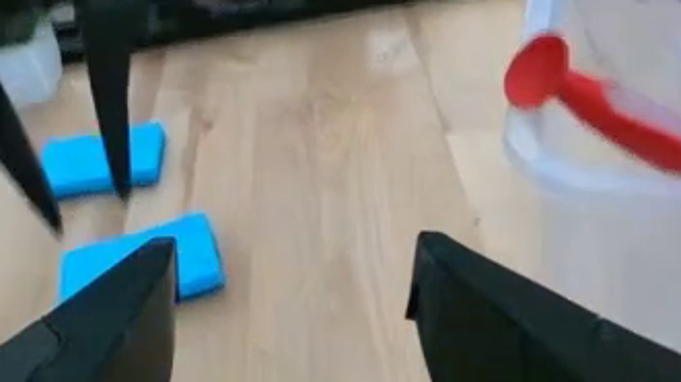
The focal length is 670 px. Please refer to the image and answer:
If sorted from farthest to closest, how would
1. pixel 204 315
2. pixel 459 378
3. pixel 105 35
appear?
pixel 204 315 → pixel 105 35 → pixel 459 378

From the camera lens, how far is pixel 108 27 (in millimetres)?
222

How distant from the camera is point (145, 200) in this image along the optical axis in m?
0.486

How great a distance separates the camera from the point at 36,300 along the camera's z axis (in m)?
0.421

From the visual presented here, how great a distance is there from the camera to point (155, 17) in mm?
656

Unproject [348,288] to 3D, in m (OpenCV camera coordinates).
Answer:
(0.003, 0.057, 0.402)

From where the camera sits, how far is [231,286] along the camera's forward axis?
0.412 meters

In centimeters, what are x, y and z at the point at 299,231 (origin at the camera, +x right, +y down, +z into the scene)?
(-2.9, 2.6, 44.3)

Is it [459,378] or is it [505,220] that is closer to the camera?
[459,378]

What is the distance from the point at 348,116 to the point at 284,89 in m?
0.074

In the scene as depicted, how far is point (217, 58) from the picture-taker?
630 millimetres

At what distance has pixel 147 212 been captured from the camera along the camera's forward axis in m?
0.473

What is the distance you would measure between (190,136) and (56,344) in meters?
0.486

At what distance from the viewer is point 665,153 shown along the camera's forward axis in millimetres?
270

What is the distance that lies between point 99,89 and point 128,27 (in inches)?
1.03

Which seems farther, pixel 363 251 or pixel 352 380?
pixel 363 251

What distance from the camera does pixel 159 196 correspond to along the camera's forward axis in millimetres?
485

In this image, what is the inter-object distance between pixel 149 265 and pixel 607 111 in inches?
8.56

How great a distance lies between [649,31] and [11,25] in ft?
1.081

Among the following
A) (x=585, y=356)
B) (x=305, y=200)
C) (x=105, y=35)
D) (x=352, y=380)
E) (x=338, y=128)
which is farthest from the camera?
(x=338, y=128)

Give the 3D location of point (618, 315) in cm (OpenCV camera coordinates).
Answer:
(10.9, 4.9, 29.3)

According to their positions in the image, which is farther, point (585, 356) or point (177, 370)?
point (177, 370)

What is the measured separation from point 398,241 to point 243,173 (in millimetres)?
134
